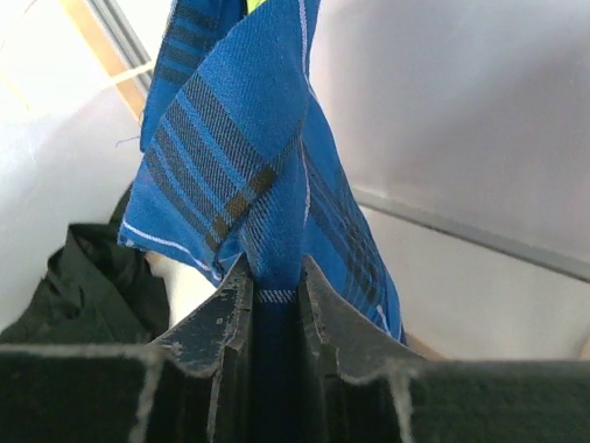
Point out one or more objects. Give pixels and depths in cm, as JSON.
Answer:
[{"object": "cloth", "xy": [244, 153], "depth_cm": 12.6}]

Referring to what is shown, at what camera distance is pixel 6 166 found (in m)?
0.723

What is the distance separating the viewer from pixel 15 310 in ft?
2.672

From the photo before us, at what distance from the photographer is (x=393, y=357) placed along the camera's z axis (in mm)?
72

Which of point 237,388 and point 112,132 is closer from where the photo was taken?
point 237,388

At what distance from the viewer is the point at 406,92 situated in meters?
0.544

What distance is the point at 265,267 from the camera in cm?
12.0

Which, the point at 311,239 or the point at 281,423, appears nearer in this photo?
the point at 281,423

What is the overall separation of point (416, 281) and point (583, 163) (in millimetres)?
254

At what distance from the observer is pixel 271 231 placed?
0.123 m

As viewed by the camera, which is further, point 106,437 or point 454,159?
point 454,159

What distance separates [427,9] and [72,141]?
63.7cm

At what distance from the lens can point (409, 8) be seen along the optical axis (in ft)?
1.489

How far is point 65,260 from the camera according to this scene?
0.697 metres

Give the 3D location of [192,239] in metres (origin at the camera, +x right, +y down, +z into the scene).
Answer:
(-0.032, 0.006, 0.142)

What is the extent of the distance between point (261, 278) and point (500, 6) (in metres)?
0.398

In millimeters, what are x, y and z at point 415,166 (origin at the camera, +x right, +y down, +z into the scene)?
(168, -78, 640)

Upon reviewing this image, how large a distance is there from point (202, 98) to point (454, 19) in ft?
1.282
